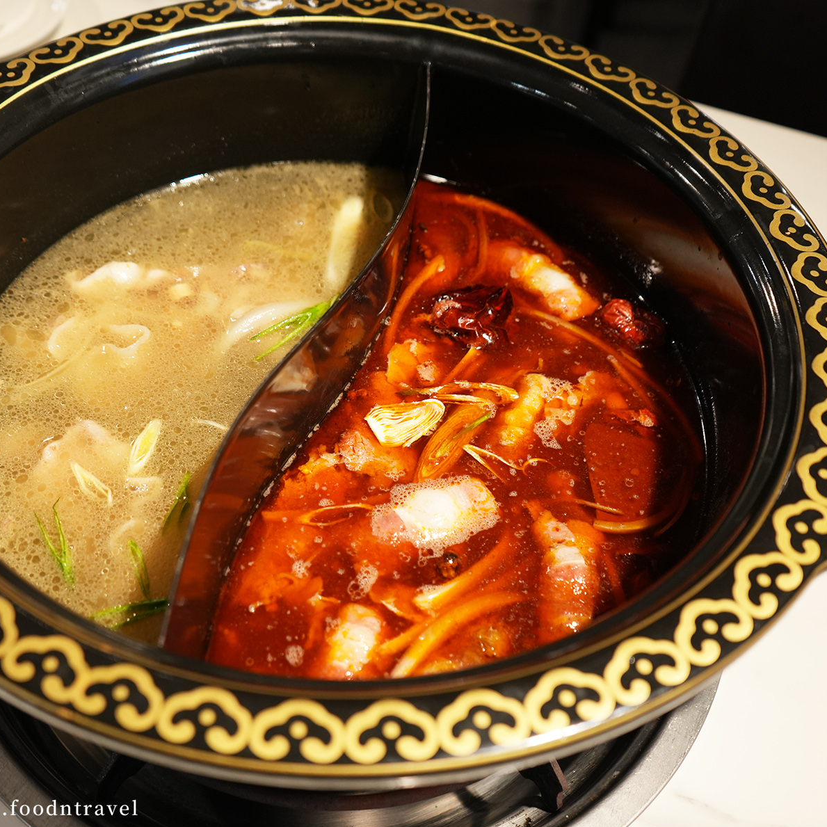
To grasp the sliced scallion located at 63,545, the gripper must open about 0.7 cm.
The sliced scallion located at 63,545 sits 36.7 cm from the camera.
